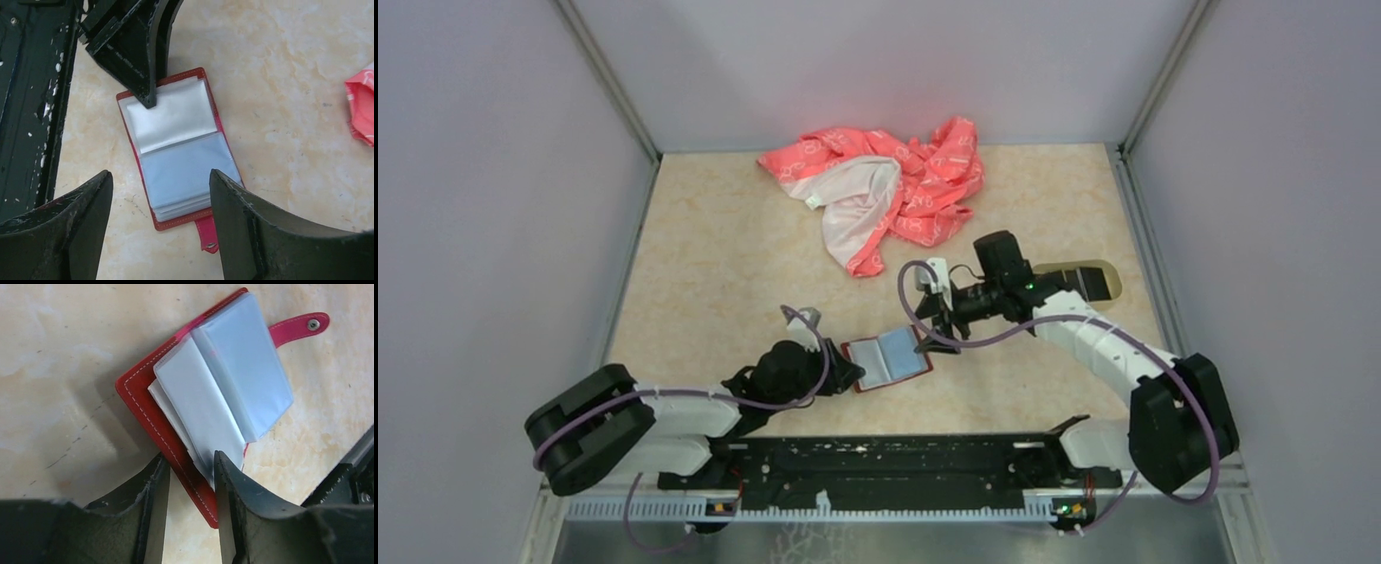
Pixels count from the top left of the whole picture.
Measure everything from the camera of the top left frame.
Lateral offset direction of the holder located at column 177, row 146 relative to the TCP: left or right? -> Right, I think.
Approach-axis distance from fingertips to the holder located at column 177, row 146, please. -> I'd say 9.3 cm.
